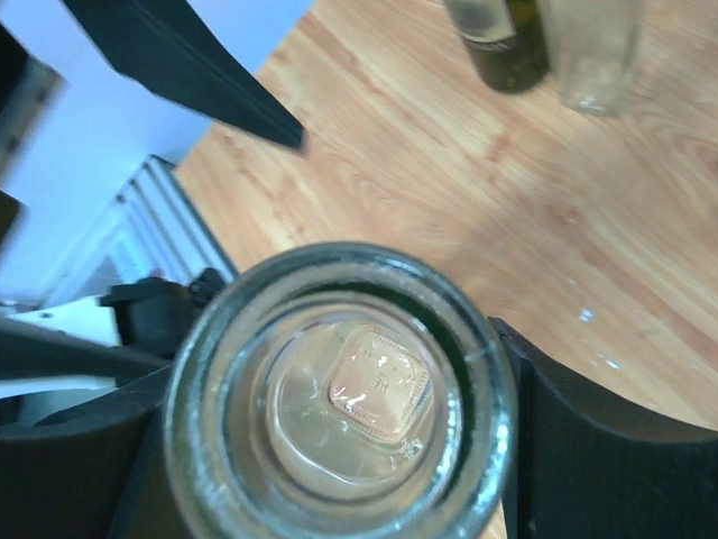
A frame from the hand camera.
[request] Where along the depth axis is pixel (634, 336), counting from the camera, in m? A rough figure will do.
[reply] 0.35m
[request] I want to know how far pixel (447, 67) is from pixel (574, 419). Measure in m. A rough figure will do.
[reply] 0.47m
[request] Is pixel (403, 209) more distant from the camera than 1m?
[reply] no
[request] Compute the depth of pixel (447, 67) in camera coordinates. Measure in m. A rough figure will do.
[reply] 0.48m
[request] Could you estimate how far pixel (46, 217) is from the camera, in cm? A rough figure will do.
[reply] 66cm
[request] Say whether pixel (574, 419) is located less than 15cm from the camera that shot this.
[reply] yes
